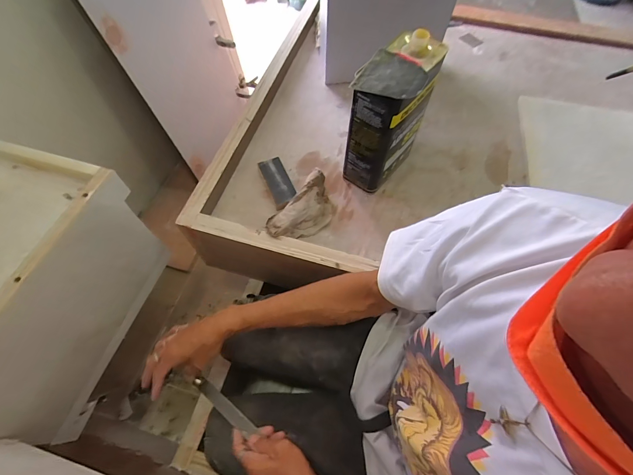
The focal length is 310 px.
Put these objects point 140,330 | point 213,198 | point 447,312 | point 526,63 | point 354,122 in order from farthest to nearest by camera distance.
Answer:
point 526,63, point 140,330, point 213,198, point 354,122, point 447,312

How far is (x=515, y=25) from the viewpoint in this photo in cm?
115.2

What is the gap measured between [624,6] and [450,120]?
1.09 metres

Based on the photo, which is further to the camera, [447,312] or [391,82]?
[391,82]

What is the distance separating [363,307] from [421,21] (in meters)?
0.84

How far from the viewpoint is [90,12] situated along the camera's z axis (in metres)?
0.62

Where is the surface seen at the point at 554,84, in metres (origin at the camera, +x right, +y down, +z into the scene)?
(0.709, -0.454, 0.925)

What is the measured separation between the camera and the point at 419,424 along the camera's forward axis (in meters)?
0.37

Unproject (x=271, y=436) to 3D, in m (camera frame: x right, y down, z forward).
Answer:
(-0.067, 0.296, 0.463)

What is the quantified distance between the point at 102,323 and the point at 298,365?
0.34 meters

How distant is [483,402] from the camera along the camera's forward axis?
248 mm

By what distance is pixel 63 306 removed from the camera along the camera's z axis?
0.49m

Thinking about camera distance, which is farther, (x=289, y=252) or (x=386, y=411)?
(x=289, y=252)

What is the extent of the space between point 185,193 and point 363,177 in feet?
2.31

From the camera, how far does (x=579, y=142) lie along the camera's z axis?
76.4cm

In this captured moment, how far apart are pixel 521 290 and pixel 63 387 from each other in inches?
24.76

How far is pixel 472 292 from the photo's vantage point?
0.27m

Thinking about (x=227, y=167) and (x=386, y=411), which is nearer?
(x=386, y=411)

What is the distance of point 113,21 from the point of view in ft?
2.15

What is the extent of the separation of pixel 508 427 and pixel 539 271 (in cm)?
11.1

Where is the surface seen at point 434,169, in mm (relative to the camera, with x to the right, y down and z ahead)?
(276, -160, 727)

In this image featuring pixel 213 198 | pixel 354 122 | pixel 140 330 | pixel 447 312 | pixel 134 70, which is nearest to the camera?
pixel 447 312

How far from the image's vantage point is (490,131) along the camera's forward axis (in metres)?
0.78
